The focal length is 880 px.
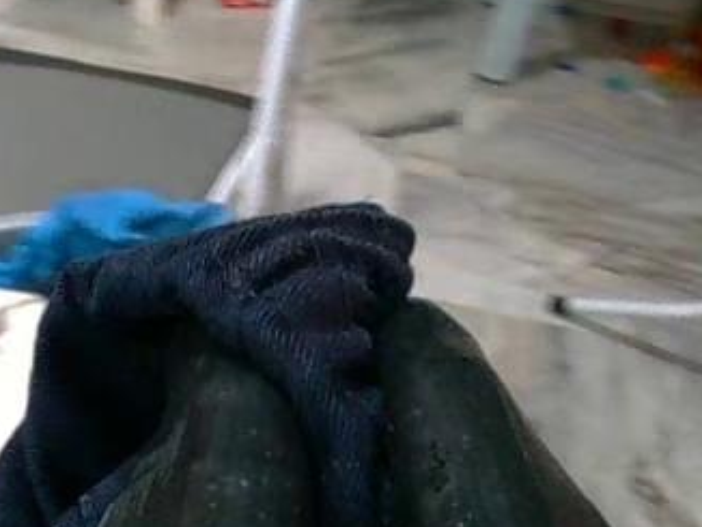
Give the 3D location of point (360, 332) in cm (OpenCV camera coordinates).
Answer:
(0.1, 0.6, 7.8)

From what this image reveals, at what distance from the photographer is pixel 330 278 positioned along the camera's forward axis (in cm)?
8.2

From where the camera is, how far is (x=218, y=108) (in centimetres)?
87.9

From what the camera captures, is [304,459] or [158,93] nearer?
[304,459]

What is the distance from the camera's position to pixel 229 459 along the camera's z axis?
62 mm

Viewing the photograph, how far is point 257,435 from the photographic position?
0.213 feet

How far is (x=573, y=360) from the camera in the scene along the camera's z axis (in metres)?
1.274

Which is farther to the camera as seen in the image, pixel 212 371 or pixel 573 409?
pixel 573 409

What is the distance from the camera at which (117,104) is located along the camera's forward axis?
86.2cm

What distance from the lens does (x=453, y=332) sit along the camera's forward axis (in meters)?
0.080

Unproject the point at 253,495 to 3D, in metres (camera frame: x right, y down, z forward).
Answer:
(-0.007, 0.016, 0.060)

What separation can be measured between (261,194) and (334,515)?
75.8 cm

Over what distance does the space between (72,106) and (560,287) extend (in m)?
0.838

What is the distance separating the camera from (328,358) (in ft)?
0.236

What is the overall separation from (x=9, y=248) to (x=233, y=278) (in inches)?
13.82

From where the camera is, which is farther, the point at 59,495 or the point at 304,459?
the point at 59,495

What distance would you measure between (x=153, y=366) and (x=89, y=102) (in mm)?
821

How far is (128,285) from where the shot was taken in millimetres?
92

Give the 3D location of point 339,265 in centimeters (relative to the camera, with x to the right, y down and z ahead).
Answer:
(-0.1, 0.0, 8.6)

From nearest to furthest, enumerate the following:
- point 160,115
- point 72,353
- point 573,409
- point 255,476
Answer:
point 255,476 → point 72,353 → point 160,115 → point 573,409

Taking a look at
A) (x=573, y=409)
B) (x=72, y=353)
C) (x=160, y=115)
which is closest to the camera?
(x=72, y=353)
